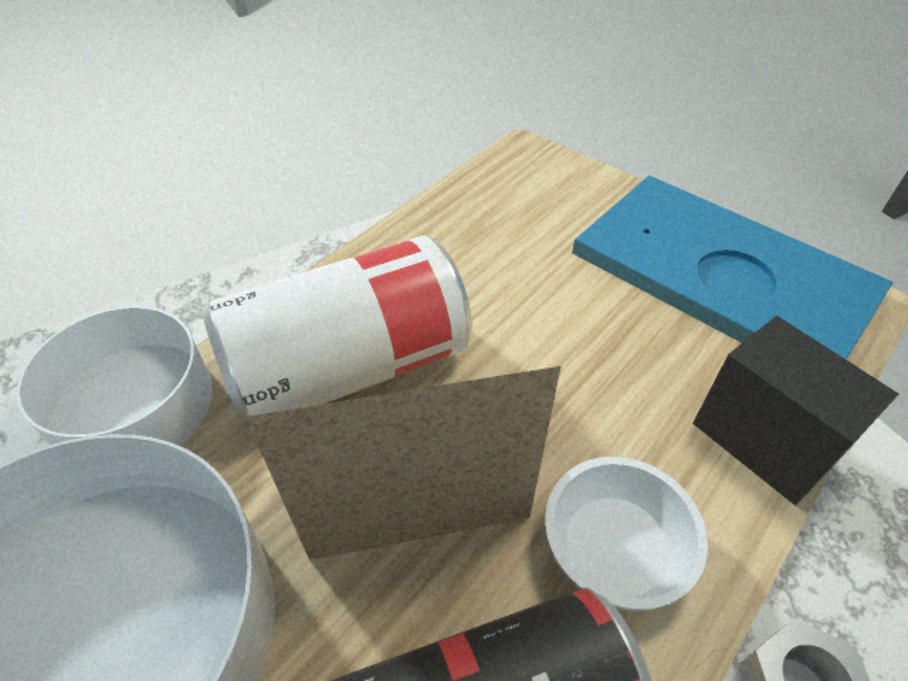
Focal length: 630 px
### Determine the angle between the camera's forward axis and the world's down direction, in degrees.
41 deg

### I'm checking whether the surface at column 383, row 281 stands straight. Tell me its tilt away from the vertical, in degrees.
75 deg

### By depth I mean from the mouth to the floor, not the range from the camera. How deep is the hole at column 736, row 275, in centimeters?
0.5 centimeters

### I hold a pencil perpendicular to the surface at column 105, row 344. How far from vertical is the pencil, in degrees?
89 deg

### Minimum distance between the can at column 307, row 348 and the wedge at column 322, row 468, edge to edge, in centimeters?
2.1 centimeters

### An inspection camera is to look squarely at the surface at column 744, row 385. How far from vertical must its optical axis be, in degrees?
90 deg

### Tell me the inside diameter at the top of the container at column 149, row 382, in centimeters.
7.9 centimeters

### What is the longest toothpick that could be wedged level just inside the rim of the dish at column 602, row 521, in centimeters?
6.0 centimeters

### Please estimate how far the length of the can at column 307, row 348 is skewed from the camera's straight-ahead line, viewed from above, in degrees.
64 deg

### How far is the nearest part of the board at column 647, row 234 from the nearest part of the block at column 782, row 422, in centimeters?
3.1 centimeters

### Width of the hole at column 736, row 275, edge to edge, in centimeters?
4.6 centimeters

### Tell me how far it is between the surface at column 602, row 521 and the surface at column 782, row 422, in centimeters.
9.1 centimeters

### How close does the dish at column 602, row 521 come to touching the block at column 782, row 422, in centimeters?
4.8 centimeters

